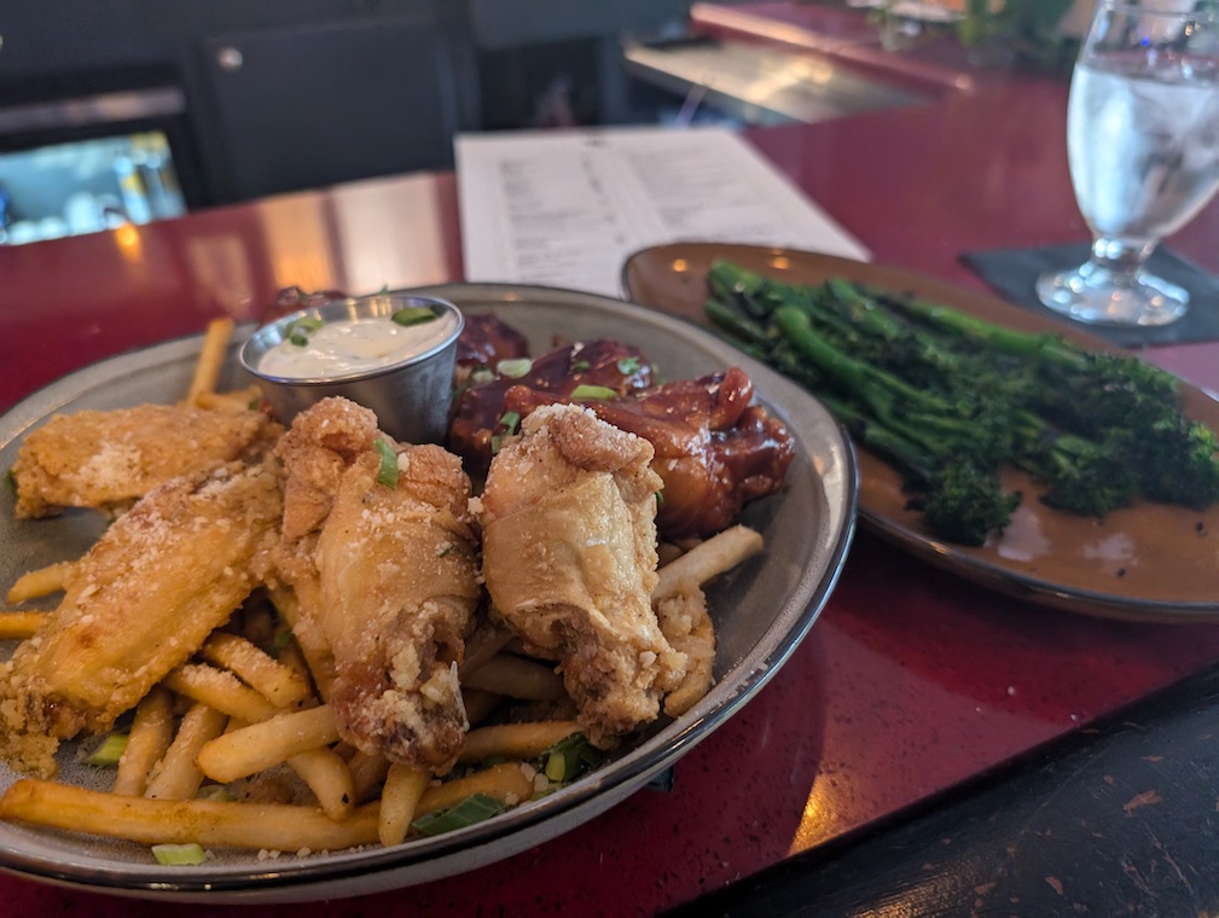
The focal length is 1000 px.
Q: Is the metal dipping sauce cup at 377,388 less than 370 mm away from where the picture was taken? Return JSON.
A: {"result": true}
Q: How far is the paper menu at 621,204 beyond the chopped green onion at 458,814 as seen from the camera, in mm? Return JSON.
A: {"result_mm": 386}
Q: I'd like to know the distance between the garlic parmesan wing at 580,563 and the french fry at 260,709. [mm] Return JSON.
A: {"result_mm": 80}
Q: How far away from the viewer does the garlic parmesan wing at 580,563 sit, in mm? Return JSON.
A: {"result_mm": 207}
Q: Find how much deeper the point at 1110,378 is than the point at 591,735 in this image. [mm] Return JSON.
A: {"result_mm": 117}
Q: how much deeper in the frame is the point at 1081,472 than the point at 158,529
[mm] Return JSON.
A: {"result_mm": 63}
